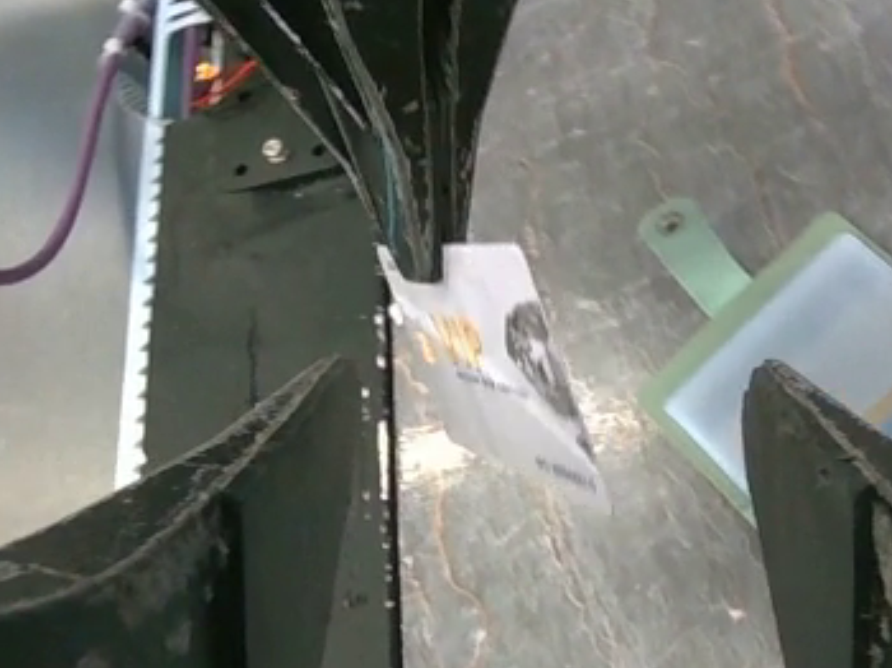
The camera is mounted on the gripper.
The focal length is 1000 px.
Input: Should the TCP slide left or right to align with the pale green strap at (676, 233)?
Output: right
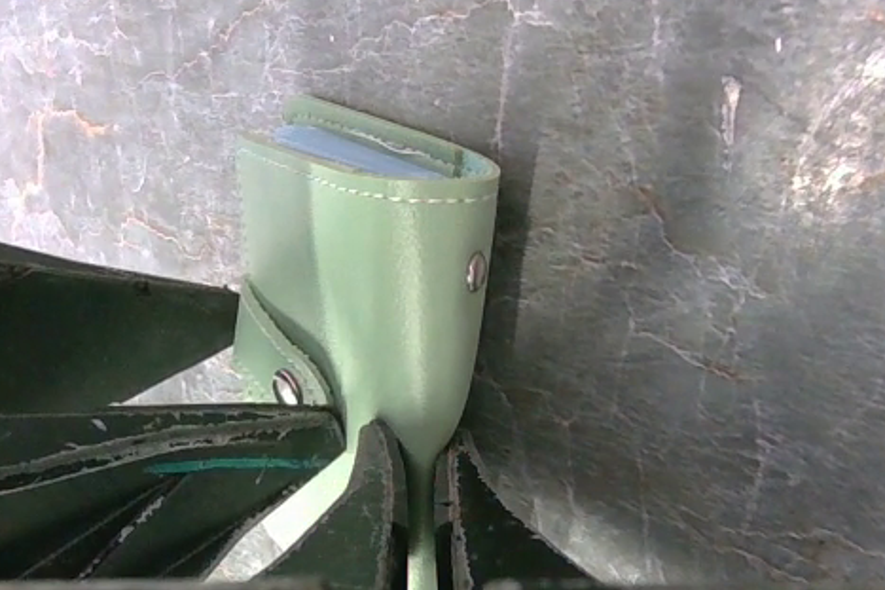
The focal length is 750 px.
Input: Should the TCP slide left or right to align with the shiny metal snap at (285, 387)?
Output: left
